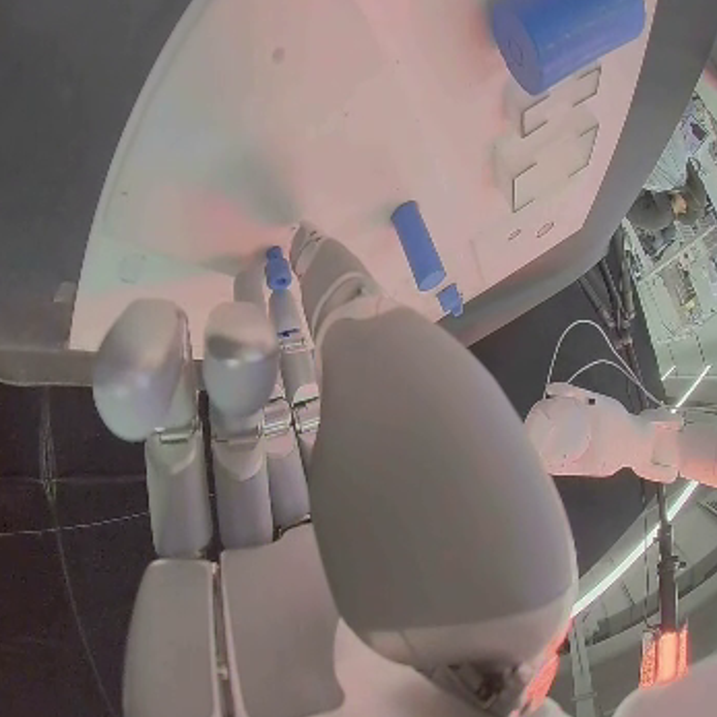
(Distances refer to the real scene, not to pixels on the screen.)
Point column 162, row 153 lies at a distance from point column 300, row 114 of about 2.2 inches.
By my estimate, point column 443, row 197 is 6.4 inches from the camera.
Measured from the camera, point column 174, row 228 is 4.3 inches away.
